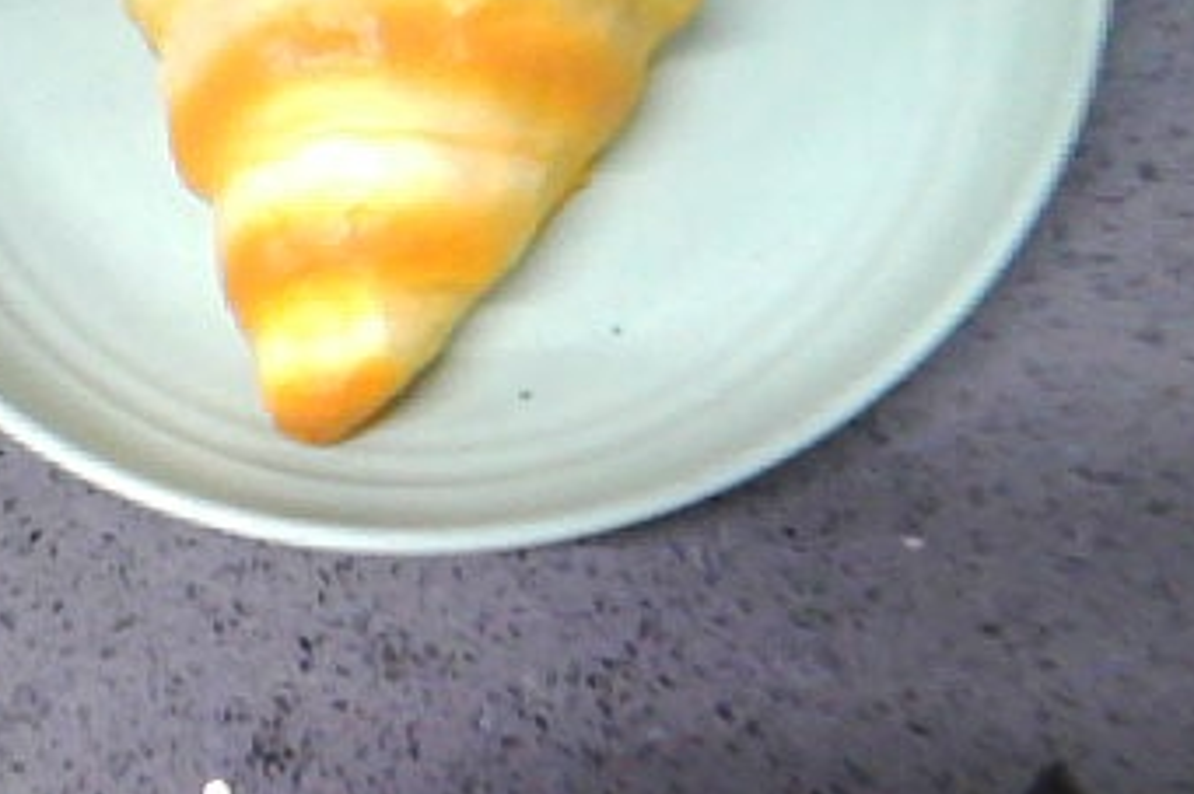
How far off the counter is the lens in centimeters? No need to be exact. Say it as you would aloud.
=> twenty-five centimetres
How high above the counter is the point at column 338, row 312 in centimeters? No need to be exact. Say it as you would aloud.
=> three centimetres
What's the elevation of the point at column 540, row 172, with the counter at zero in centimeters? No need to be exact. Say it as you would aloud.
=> three centimetres
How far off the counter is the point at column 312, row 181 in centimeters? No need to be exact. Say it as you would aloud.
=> four centimetres
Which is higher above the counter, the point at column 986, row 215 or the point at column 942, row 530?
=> the point at column 986, row 215
